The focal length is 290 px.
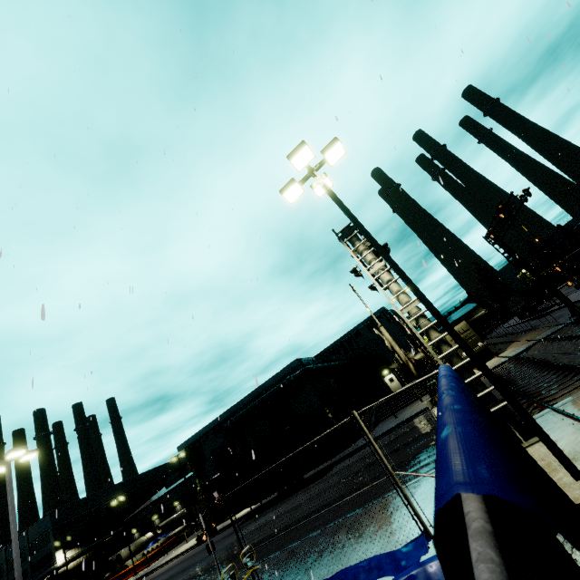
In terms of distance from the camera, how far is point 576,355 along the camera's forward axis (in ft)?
45.4

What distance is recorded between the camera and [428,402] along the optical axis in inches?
416

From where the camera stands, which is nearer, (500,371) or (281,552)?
(281,552)

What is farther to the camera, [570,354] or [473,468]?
[570,354]

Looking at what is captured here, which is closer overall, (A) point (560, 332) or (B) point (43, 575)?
(A) point (560, 332)

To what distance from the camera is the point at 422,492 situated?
30.2 feet

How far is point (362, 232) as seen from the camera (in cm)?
834

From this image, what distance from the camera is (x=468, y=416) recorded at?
0.96 m

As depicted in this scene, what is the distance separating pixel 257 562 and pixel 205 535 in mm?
2652

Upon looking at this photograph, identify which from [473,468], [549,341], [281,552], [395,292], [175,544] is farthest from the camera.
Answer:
[175,544]

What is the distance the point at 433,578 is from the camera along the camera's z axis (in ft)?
16.7

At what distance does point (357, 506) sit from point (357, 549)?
4.92 meters

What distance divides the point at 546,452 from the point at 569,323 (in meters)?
19.4

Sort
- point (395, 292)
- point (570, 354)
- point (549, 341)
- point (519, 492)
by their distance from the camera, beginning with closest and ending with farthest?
point (519, 492), point (395, 292), point (570, 354), point (549, 341)

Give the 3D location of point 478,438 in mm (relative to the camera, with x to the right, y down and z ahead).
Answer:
(477, 374, 732)

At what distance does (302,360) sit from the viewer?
3503 cm

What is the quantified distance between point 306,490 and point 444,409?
27.2 metres

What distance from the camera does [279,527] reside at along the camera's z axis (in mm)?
17359

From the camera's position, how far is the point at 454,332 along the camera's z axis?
6.88 m

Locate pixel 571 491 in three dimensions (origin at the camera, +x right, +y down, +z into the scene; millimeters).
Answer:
(5227, 3745, 5387)

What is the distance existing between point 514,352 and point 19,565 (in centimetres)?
3286

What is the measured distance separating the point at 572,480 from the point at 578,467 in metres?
0.47

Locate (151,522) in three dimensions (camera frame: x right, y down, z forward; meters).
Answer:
(-24.86, 41.81, 52.16)
